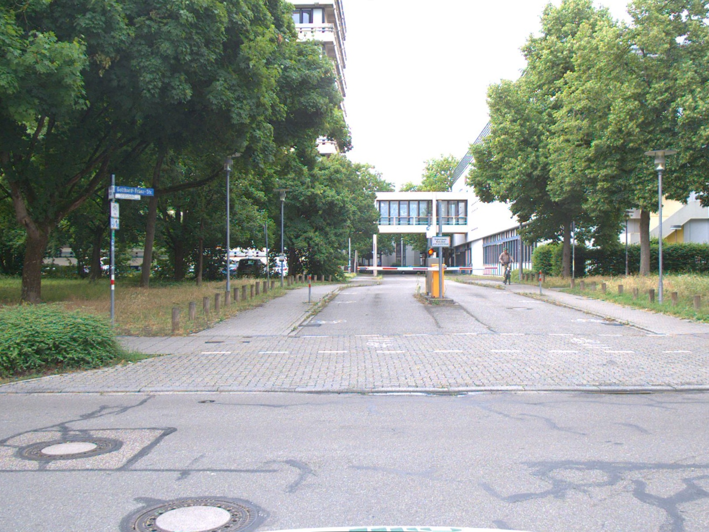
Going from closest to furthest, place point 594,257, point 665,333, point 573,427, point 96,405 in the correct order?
1. point 573,427
2. point 96,405
3. point 665,333
4. point 594,257

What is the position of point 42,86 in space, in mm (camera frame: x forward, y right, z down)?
(13789, -5973, -3273)

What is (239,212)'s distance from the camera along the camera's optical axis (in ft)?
118

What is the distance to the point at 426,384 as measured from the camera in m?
9.62

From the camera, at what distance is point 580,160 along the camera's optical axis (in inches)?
1206

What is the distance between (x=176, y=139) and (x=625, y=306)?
13.9m

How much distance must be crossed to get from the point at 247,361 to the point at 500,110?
26820 mm

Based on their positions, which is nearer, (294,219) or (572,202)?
(572,202)

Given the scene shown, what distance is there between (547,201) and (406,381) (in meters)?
29.0

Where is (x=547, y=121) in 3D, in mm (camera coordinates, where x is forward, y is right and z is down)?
(35924, 9768, -6967)

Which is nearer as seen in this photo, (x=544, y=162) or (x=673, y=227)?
(x=544, y=162)

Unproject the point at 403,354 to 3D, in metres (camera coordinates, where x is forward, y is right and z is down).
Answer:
(12.07, 0.83, 1.42)

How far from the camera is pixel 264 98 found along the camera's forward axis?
643 inches

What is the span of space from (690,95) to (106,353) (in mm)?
23446

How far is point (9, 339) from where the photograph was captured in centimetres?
1024

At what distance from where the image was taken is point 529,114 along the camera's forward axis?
34.5 meters

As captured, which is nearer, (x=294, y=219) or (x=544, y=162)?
(x=544, y=162)

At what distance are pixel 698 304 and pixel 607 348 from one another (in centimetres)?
703

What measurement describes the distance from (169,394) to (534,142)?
92.8ft

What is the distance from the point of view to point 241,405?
813cm

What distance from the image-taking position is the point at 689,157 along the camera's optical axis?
2669cm

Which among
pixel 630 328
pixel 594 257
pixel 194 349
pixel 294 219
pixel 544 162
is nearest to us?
pixel 194 349

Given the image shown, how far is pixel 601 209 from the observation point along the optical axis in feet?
115
